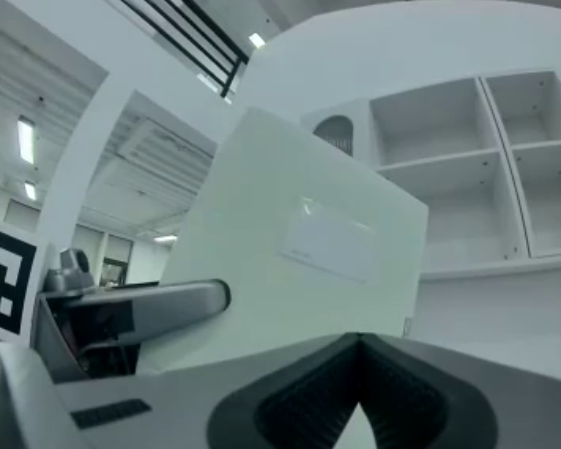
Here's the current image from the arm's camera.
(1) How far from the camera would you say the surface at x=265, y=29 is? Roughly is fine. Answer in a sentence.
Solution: Along the camera's viewing axis, the surface at x=265, y=29 is 3.26 m out.
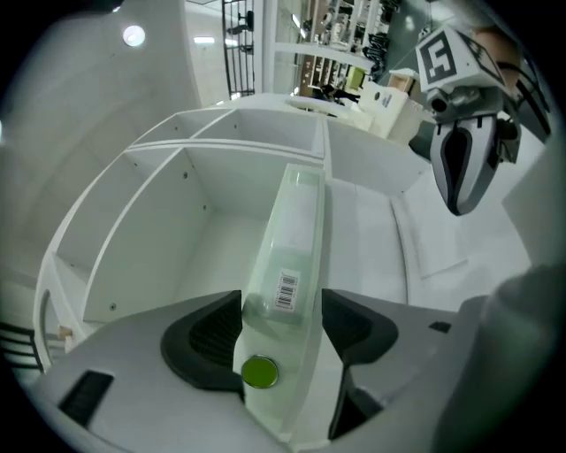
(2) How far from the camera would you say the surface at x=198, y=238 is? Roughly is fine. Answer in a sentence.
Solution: Along the camera's viewing axis, the surface at x=198, y=238 is 0.37 m out.
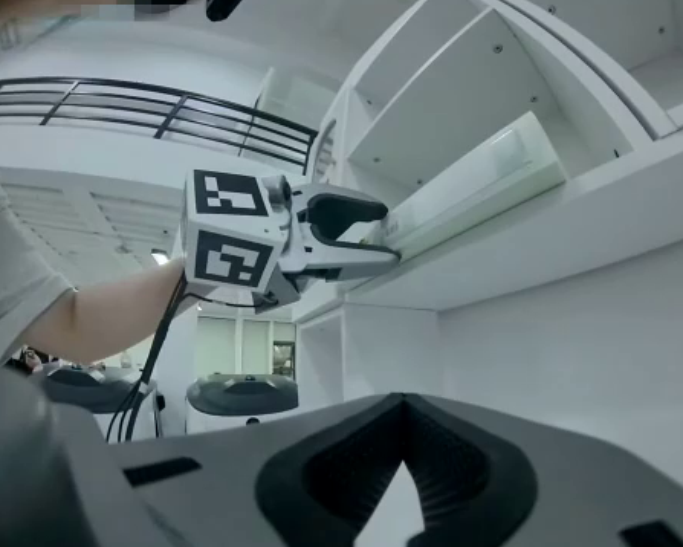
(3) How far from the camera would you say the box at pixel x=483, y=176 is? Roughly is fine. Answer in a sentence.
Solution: Along the camera's viewing axis, the box at pixel x=483, y=176 is 0.15 m out.
